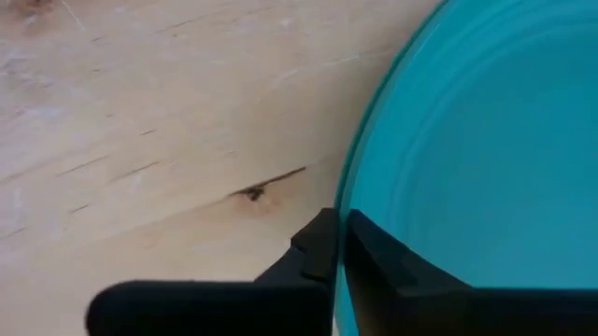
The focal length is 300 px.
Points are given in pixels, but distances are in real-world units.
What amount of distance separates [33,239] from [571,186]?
255mm

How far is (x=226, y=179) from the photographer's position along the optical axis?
13.9 centimetres

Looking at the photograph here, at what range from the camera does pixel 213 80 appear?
0.130 m

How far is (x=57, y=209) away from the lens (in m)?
0.131

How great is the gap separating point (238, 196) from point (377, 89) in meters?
0.082

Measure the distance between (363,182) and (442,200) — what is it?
4.2cm

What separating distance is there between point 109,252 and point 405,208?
136 mm

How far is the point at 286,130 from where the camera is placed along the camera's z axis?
13.8cm

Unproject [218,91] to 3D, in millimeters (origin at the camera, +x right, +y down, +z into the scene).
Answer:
(-36, -35, 131)

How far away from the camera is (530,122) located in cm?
13.9

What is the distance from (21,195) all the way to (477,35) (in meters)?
0.203

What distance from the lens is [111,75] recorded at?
0.124m

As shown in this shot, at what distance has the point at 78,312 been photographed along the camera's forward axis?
0.141m

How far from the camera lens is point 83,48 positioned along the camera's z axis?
0.121 metres

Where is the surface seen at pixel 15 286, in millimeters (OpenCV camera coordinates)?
(-129, 52, 135)

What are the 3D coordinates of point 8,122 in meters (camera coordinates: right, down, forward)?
(-0.120, -0.020, 0.123)

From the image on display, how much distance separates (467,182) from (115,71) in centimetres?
16.1

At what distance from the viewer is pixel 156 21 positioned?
0.403ft
